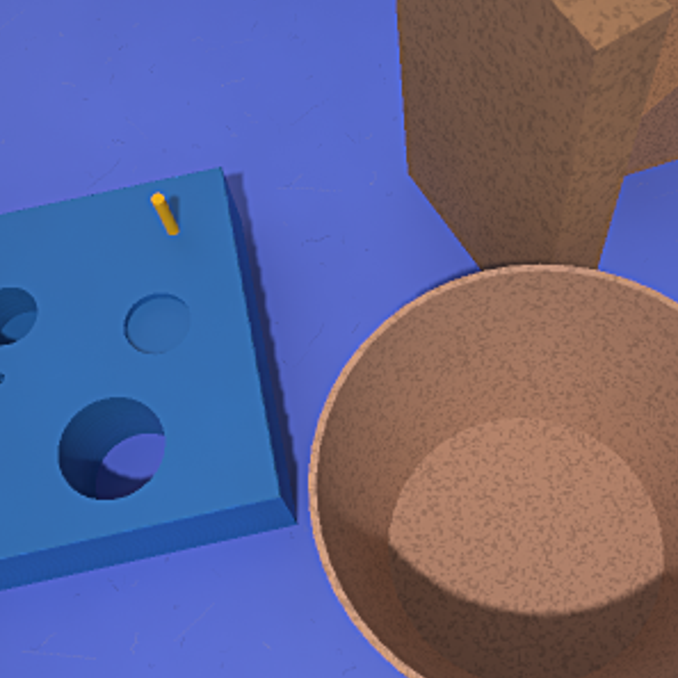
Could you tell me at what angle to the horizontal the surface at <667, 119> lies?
90°
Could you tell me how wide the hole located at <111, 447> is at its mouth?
0.04 m
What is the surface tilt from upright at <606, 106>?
0°
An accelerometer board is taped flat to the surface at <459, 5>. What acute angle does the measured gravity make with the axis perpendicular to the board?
90°
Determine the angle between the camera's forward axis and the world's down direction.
26°
